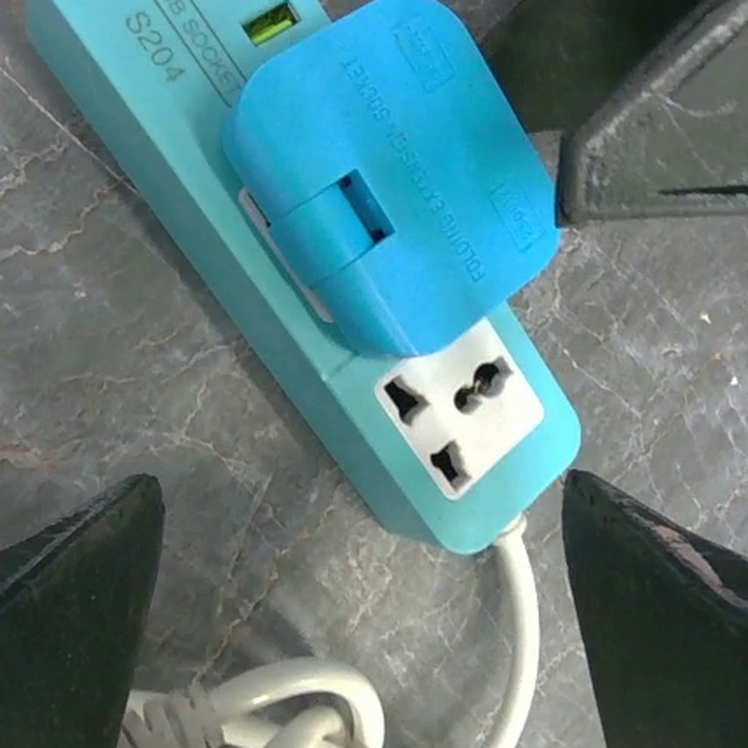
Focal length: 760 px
how far from the blue folding adapter at (318, 143) are the gripper tips right now
A: 0.07 meters
B: 0.10 meters
Answer: A
To get my fingers lined up with the teal power strip at (154, 46), which way and how far do I move sideways?
A: 0.04 meters right
B: 0.04 meters left
Answer: B
How far must I push the gripper forward so the fingertips line up with the teal power strip at (154, 46)?
A: 0.07 meters
B: 0.11 meters
Answer: A
